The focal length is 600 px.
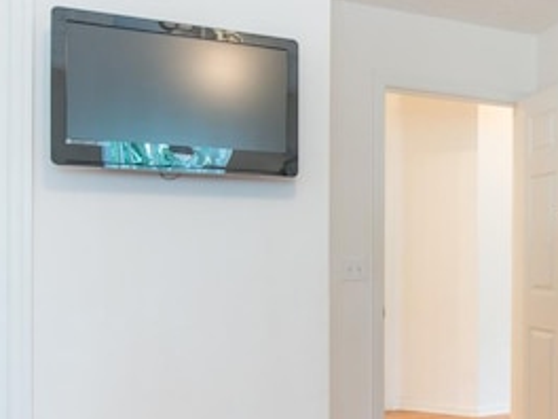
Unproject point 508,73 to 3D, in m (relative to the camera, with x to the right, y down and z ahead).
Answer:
(1.26, -0.75, 3.18)

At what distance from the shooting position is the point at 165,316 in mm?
2031

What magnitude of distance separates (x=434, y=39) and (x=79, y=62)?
184cm

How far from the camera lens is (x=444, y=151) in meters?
4.76

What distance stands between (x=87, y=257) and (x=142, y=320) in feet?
0.82

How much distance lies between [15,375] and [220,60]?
1.12m

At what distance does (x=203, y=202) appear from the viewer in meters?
2.08

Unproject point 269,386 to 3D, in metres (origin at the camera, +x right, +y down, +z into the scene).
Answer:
(-0.02, 0.60, 2.05)

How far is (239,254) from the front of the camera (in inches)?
81.9

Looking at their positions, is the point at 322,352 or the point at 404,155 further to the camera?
the point at 404,155

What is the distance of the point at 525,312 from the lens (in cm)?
301

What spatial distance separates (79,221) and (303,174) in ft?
2.29

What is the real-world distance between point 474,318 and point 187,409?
305 cm

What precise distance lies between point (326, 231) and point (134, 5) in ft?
3.00

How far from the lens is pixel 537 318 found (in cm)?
288

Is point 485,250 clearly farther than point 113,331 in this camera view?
Yes

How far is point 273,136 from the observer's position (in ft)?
6.68

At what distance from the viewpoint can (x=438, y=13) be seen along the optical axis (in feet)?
10.1

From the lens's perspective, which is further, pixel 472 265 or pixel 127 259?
pixel 472 265

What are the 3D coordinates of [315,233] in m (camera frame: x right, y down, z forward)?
(0.14, 0.09, 2.11)

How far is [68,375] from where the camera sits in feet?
6.47
